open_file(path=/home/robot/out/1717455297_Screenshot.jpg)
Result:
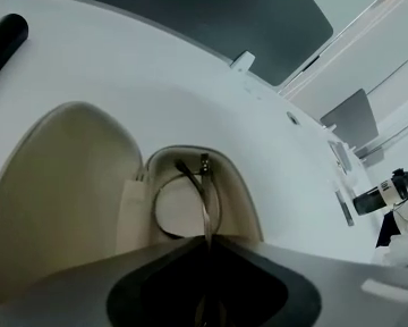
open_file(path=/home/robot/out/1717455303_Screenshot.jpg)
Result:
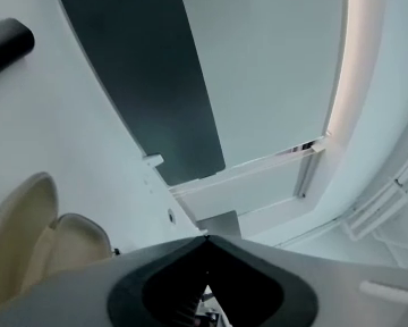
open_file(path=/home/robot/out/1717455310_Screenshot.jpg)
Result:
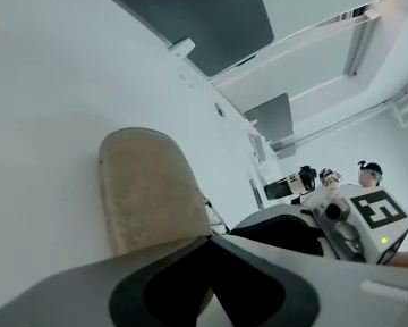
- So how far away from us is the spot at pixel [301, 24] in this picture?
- Somewhere near 54.5 cm.
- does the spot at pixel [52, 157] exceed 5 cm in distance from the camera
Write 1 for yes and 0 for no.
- 1
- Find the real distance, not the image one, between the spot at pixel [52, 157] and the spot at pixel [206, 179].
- My estimate is 23.1 cm.
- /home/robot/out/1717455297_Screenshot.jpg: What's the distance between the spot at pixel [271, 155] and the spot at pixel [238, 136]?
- ~7.7 cm
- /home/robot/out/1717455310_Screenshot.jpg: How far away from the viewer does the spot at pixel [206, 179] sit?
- Roughly 30.1 cm.
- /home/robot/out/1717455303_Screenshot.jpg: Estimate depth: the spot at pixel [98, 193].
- Its depth is about 27.5 cm.
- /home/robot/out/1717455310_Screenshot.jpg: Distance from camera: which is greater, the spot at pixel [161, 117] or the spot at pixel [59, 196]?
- the spot at pixel [161, 117]
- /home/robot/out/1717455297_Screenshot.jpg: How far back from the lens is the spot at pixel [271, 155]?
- It's about 28.6 cm away.
